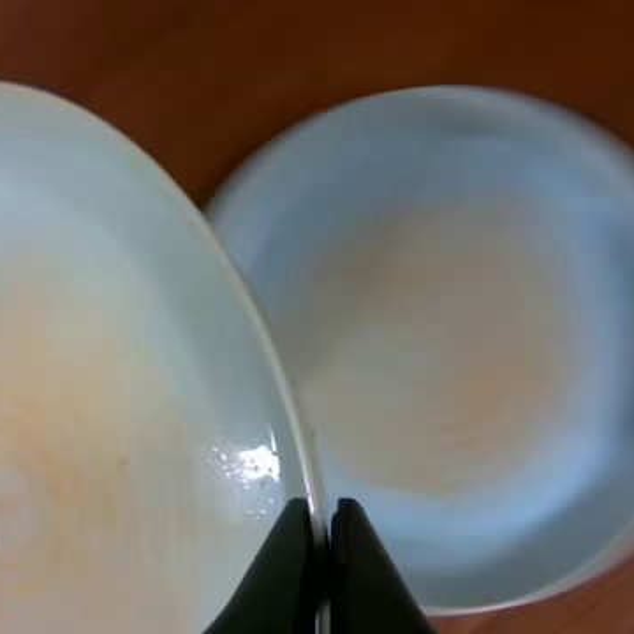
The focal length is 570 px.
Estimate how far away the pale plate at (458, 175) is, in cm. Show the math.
True size ≈ 19.7 cm
Edge pixels: (398, 92), (597, 574)
Size in pixels = √((597 − 398)² + (574 − 92)²) = 521 px
Distance = focal length × true size ÷ size in pixels = 570 × 19.7 ÷ 521 = 21.6 cm
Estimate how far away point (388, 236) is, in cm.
22.4
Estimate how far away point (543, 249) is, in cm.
21.4
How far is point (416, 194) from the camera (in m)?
0.224
